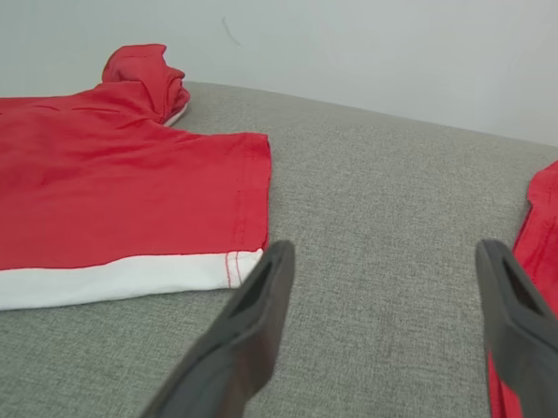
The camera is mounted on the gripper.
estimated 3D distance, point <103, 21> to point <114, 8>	26 millimetres
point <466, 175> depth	321 millimetres
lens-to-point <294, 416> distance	183 millimetres
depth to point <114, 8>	649 millimetres
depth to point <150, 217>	274 millimetres
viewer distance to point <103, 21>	662 millimetres
